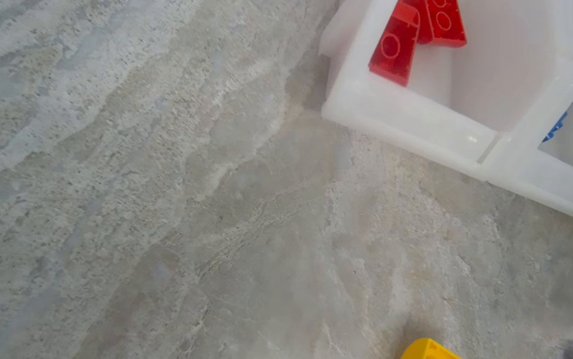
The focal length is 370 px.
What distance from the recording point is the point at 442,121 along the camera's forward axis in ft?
0.68

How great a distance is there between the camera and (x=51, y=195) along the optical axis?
16.9 centimetres

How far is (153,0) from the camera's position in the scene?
0.689 ft

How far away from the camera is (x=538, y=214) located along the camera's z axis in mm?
280

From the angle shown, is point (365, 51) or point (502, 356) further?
point (502, 356)

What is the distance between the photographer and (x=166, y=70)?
0.20 meters

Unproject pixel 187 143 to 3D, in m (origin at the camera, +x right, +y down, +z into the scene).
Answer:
(-0.051, -0.016, 0.196)

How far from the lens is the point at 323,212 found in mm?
213

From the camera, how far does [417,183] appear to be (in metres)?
0.24

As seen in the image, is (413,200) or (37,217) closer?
(37,217)

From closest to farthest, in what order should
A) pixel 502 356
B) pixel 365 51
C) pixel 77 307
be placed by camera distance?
pixel 77 307 < pixel 365 51 < pixel 502 356

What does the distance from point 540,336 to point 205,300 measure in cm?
23.9

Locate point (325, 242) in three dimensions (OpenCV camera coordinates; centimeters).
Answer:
(2.3, 3.5, 20.8)

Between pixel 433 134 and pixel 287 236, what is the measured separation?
0.10 metres

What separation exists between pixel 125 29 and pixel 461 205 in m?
0.23

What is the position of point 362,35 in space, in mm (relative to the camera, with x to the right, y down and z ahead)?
(37, -63, 178)

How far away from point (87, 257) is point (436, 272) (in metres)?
0.20

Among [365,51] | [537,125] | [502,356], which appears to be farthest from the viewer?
[502,356]

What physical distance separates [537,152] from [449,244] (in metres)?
0.08

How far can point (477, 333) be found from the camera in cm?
23.0

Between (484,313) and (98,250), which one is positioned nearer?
(98,250)

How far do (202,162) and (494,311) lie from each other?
0.21m

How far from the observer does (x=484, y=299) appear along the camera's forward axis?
239 mm
